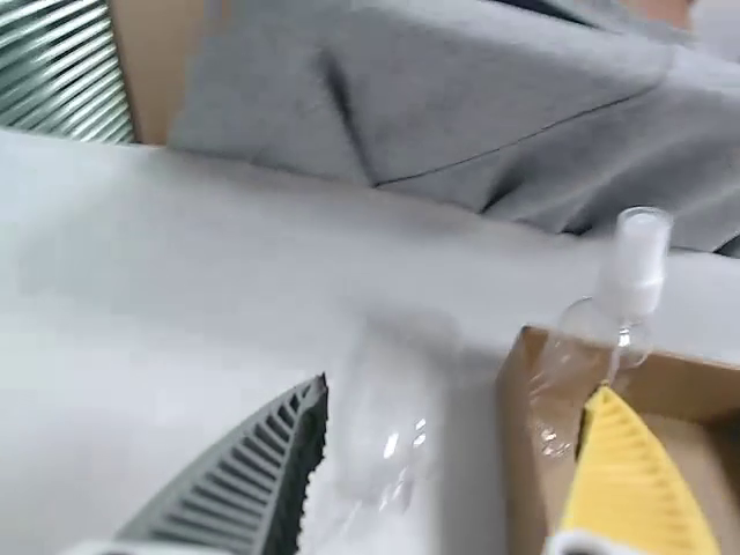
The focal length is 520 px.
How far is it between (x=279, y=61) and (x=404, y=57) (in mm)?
76

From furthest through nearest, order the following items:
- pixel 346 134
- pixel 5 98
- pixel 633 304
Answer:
pixel 5 98 > pixel 346 134 > pixel 633 304

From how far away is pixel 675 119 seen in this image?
27.3 cm

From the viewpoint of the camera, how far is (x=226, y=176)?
40.7 centimetres

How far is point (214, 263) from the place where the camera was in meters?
0.34

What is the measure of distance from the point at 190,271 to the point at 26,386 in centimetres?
10.8

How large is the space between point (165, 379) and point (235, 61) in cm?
18.7

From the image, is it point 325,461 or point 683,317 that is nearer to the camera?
point 325,461

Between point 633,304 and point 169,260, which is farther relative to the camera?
point 169,260

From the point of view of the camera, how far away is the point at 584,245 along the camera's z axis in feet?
1.37

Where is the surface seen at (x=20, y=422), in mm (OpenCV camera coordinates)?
(-165, 67, 245)

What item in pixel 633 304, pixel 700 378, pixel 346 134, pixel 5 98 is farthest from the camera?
pixel 5 98

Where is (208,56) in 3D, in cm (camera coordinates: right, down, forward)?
(-9.7, -13.3, 31.2)

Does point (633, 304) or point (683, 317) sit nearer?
point (633, 304)

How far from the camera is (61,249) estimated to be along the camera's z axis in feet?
1.07

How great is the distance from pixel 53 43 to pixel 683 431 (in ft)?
2.48

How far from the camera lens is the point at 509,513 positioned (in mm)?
246

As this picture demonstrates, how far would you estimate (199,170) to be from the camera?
406 millimetres

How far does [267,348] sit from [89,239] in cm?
14.2

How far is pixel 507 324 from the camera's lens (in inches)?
13.47

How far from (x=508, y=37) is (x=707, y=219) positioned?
0.24 meters

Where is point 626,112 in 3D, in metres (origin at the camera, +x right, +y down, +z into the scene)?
(0.131, -0.086, 0.270)

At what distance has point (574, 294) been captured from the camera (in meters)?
0.37
